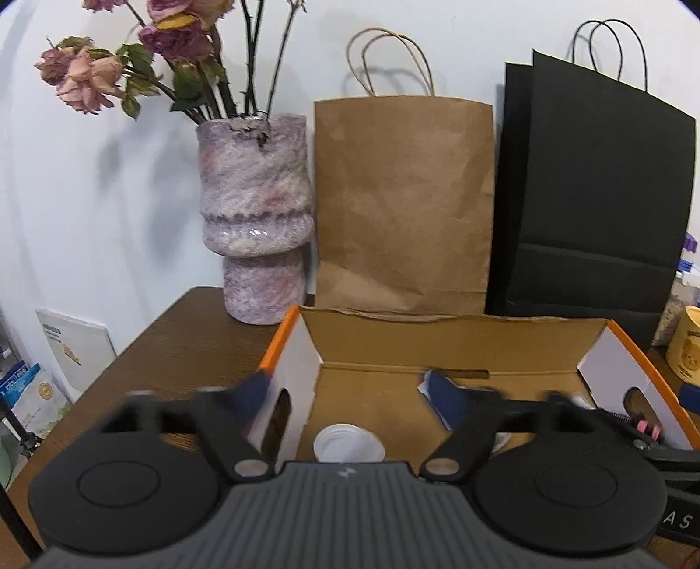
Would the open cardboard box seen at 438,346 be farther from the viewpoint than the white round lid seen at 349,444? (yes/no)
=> Yes.
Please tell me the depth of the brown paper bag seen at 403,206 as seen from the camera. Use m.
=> 0.347
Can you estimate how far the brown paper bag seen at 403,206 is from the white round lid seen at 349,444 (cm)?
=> 24.9
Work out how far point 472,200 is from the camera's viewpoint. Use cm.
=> 33.2
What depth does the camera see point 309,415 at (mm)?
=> 265
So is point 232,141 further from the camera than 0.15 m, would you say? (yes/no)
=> Yes.
